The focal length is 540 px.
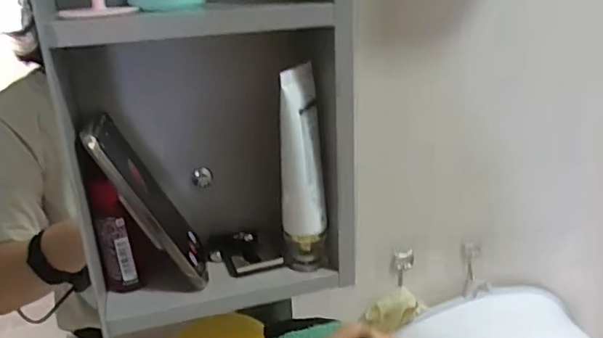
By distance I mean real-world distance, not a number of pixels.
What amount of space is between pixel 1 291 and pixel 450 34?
0.668 metres

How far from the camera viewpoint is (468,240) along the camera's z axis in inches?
26.34

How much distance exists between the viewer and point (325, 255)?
1.623 feet

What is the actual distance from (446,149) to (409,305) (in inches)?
7.42

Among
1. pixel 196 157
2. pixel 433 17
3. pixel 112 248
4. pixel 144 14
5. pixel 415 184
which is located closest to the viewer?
pixel 144 14

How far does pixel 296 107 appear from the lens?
428mm

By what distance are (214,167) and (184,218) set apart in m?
0.056

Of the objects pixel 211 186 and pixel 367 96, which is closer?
pixel 211 186

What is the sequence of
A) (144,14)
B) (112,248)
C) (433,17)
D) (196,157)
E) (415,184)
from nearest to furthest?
(144,14) < (112,248) < (196,157) < (433,17) < (415,184)

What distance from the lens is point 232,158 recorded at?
20.55 inches

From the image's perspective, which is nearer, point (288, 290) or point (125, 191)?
point (125, 191)

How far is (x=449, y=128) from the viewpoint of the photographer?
2.039 ft

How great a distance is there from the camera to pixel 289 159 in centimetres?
44.6

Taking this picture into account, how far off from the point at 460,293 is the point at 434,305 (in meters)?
0.038

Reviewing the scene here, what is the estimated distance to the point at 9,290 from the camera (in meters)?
0.750

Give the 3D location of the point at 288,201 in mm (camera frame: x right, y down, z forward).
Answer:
(-12, 28, 469)

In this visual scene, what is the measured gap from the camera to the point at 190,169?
515 mm

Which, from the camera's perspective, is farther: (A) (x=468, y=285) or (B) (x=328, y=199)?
(A) (x=468, y=285)

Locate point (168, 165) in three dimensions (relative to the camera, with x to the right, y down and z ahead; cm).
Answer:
(-12.5, -0.4, 50.8)

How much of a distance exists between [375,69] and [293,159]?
0.185 m

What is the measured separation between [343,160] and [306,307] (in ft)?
0.796

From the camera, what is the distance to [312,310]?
620mm

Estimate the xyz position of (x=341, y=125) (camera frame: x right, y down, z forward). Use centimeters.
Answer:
(3.2, -3.4, 43.4)
